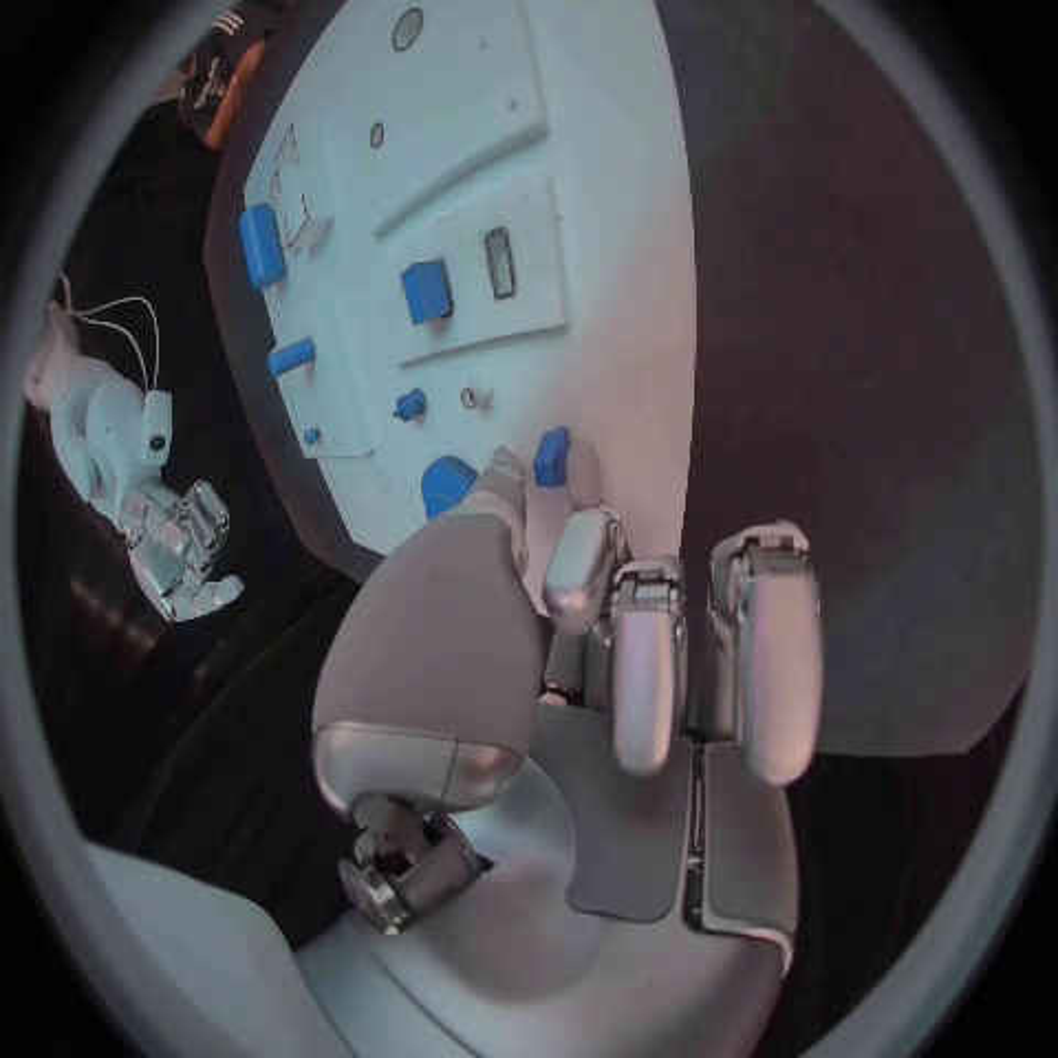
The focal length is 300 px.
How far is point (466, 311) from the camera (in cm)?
13.3
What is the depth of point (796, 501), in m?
0.112
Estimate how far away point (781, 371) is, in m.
0.093
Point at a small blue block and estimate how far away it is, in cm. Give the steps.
Pixel: (428, 292)
Opposite edges: (420, 262), (435, 317)
Size in pixels = sqrt((435 - 420)^2 + (317 - 262)^2) = 57 px
Actual size ≈ 2.4 cm
Distance from the camera = focal length * actual size / size in pixels = 300 * 2.4 / 57 = 12.6 cm
